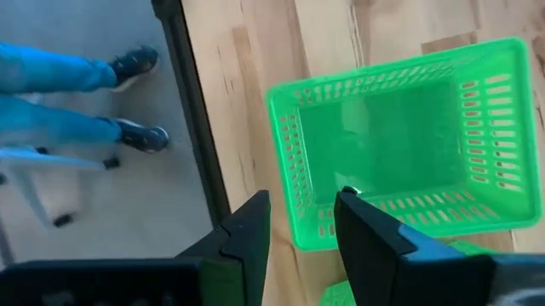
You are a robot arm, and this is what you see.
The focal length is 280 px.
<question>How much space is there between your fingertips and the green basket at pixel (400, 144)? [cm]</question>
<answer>14.6 cm</answer>
